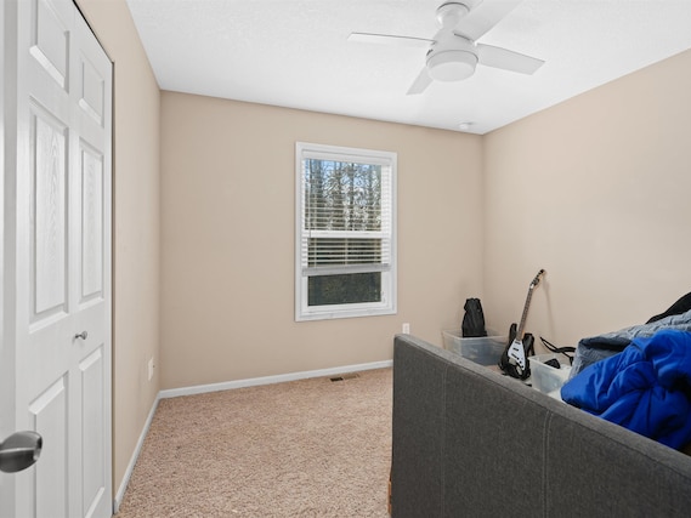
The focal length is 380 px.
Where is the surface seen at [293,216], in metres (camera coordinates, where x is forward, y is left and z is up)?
(3.47, 0.47, 0.39)

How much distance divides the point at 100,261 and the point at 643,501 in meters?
1.84

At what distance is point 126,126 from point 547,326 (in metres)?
3.57

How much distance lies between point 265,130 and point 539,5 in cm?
221

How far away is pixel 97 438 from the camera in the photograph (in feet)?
5.09

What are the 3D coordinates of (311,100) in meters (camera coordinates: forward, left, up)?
(3.26, 0.29, 1.35)

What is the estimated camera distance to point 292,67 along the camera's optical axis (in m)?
2.69

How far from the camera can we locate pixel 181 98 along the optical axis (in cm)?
313

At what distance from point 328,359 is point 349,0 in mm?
2825

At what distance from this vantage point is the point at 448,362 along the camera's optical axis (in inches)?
49.1

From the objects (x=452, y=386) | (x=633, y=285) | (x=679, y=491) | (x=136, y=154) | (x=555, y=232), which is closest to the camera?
(x=679, y=491)

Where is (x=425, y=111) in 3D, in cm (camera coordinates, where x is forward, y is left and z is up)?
(353, -74, 137)

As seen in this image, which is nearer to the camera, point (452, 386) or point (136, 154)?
point (452, 386)

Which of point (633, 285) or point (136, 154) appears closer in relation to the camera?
point (136, 154)

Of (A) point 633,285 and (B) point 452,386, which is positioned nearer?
(B) point 452,386

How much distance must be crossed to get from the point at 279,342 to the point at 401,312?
127 cm

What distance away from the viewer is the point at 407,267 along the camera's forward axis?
3927 mm

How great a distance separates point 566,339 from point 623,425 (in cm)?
278

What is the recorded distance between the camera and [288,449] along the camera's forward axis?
7.54 feet

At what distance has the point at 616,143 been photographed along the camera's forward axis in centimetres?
287

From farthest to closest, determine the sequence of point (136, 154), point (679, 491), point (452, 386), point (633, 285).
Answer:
point (633, 285)
point (136, 154)
point (452, 386)
point (679, 491)

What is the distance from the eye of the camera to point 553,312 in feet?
11.2

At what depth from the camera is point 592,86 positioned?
9.76 ft
